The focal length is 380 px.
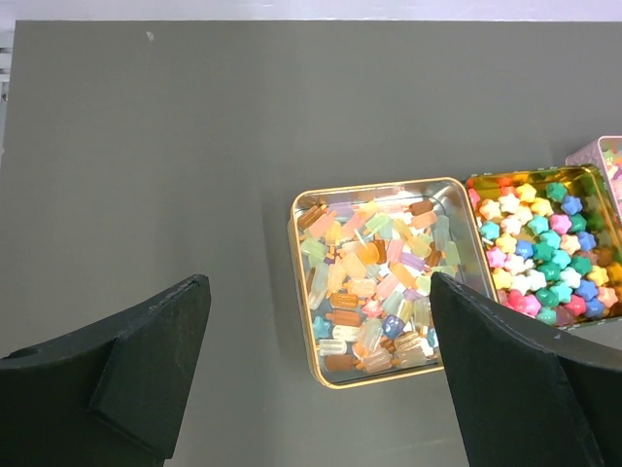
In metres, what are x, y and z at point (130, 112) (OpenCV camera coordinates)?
(-0.211, -0.139, 0.429)

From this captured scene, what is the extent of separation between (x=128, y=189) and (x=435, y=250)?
1.115ft

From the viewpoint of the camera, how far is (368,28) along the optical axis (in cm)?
51.0

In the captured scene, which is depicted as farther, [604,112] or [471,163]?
[604,112]

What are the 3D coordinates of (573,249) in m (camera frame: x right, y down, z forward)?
(0.298, 0.018, 0.435)

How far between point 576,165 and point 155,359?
1.621 feet

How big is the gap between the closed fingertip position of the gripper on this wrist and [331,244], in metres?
0.257

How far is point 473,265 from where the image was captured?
0.399m

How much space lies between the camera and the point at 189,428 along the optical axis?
0.344m

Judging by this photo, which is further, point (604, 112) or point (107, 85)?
point (604, 112)

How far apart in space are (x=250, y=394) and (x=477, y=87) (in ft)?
1.539

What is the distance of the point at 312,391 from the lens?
367 mm

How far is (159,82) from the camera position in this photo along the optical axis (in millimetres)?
446

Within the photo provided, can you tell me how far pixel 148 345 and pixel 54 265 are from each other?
0.347 metres

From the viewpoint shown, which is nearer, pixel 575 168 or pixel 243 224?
pixel 243 224

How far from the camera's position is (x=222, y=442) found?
0.344 m

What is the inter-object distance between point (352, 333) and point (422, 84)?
332 mm

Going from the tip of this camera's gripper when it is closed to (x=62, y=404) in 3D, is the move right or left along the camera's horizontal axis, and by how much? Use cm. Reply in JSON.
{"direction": "left", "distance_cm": 4.5}

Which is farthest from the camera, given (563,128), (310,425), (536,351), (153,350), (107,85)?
(563,128)

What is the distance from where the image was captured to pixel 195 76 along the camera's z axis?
0.454m

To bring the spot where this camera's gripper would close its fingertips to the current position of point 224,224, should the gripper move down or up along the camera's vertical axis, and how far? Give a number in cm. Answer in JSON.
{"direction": "up", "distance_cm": 3.0}

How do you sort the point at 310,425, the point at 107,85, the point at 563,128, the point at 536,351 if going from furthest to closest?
1. the point at 563,128
2. the point at 107,85
3. the point at 310,425
4. the point at 536,351

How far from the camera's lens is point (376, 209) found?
42.5 centimetres

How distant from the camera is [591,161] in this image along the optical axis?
17.71 inches

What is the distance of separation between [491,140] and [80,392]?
0.513 meters

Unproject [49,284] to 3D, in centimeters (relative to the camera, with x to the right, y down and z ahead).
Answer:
(-25.9, 4.9, 36.4)

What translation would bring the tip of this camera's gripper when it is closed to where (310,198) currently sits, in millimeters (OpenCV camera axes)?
(-7, -55, 243)
